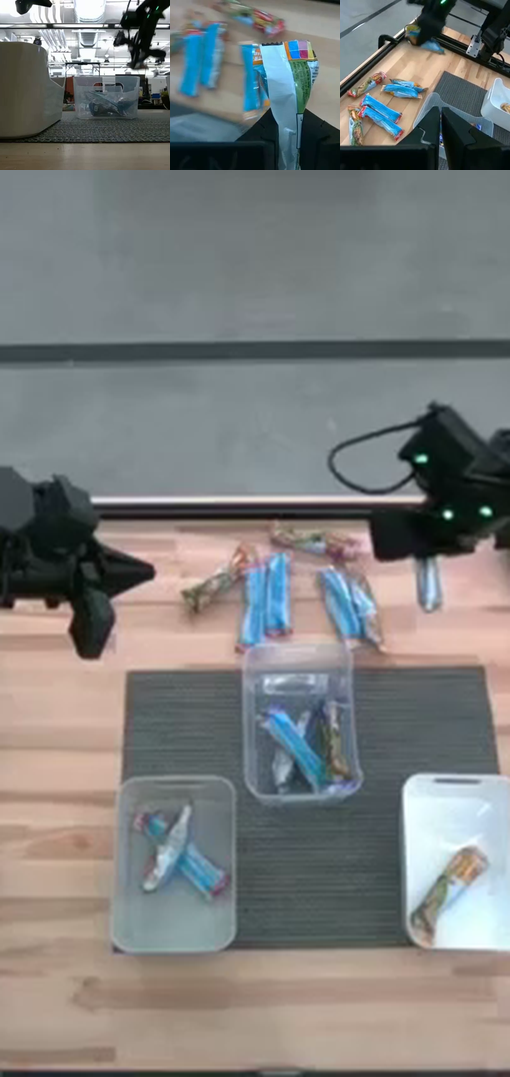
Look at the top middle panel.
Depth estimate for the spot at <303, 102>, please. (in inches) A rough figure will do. Maybe 3 inches.
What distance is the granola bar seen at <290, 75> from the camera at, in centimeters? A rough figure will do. About 7 centimeters.
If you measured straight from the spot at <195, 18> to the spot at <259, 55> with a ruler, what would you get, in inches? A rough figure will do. Roughly 10 inches in a straight line.
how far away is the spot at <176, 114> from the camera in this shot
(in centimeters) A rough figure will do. It's about 34 centimeters away.
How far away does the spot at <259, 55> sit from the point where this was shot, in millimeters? I'd say 79 millimeters.
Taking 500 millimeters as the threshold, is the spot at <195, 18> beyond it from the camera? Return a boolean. false
